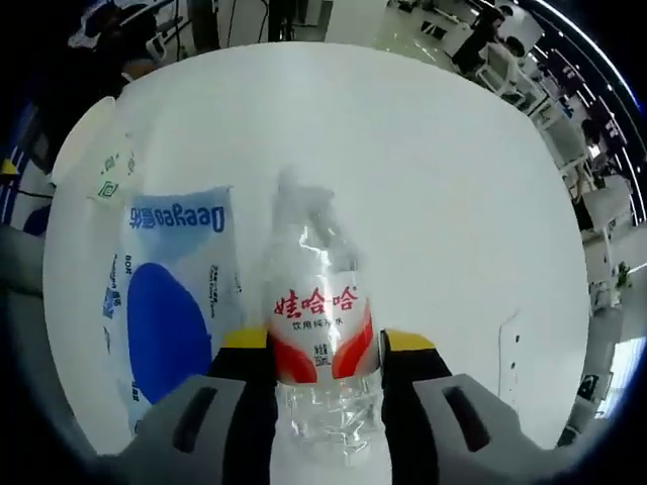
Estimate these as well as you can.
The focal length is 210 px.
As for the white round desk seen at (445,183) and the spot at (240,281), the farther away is the white round desk seen at (445,183).
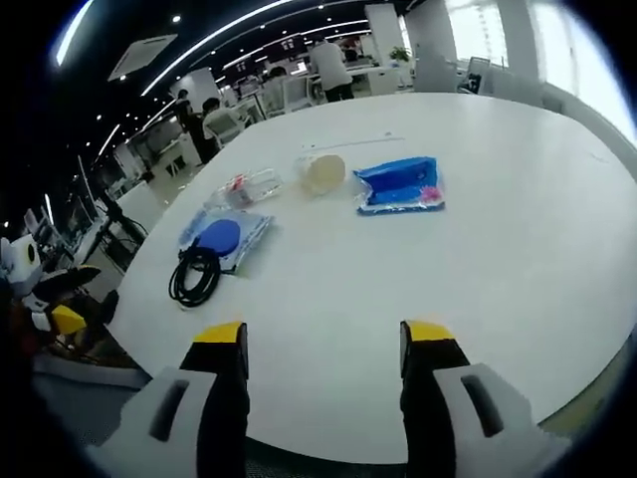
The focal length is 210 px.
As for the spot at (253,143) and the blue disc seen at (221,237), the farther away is the spot at (253,143).
